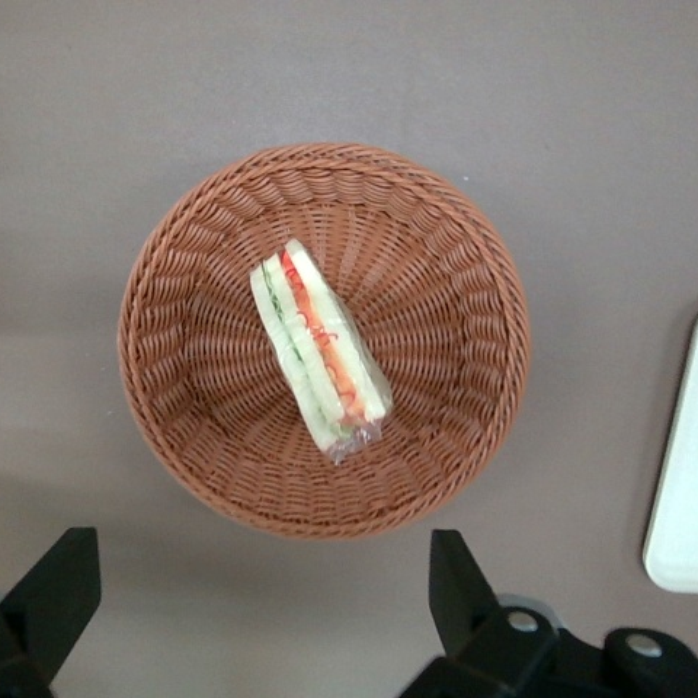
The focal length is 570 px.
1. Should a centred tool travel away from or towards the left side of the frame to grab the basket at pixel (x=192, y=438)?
towards
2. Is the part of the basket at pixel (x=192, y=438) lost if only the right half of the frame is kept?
yes
